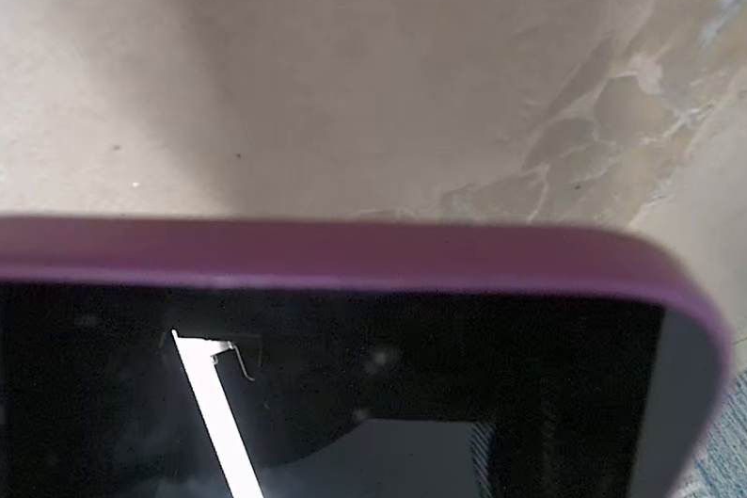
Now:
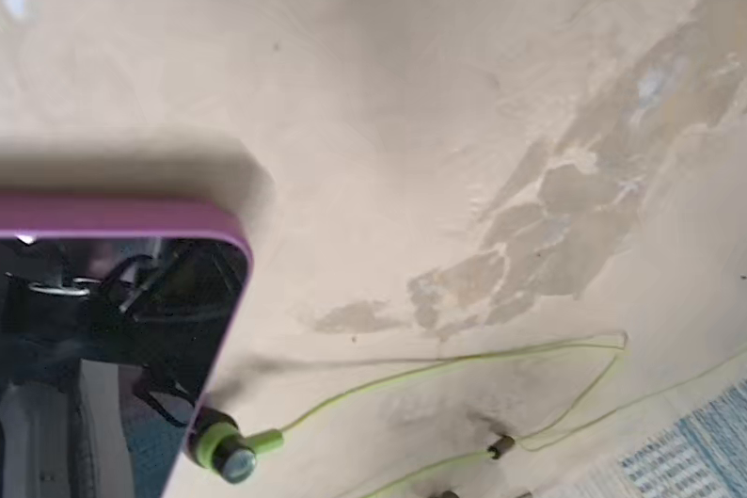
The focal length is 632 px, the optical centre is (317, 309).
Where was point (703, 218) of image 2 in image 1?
[743, 175]
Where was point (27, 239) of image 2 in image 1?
moved
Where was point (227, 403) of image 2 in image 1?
hidden
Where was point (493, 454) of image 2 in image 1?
hidden
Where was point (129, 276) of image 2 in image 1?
moved
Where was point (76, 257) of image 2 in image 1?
moved
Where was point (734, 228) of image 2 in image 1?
out of view
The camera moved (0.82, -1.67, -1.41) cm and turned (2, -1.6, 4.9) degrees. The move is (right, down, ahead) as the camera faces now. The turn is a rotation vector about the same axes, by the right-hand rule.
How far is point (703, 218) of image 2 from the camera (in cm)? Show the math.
In image 1: (743, 175)
Lens distortion: small, but non-square pixels can throw off triangulation
Depth by eye ≈ 22.0 cm
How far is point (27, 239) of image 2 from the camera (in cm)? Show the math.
In image 1: it moved, so can't triangulate
Depth by eye ≈ 9.4 cm
